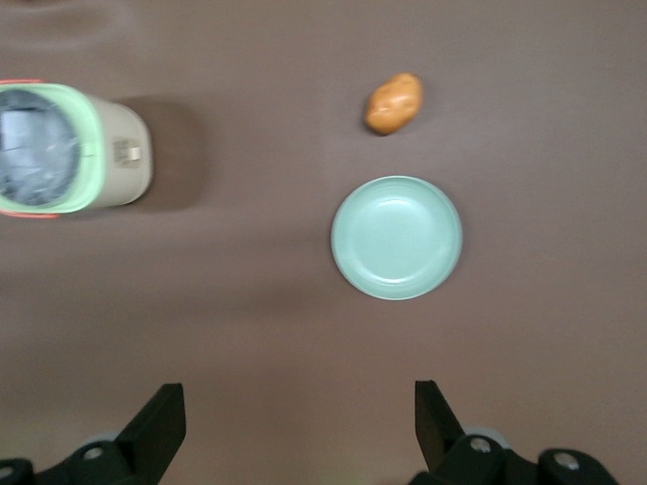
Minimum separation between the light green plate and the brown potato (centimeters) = 6.4cm
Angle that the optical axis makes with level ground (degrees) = 80°
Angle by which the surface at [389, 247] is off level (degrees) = 1°
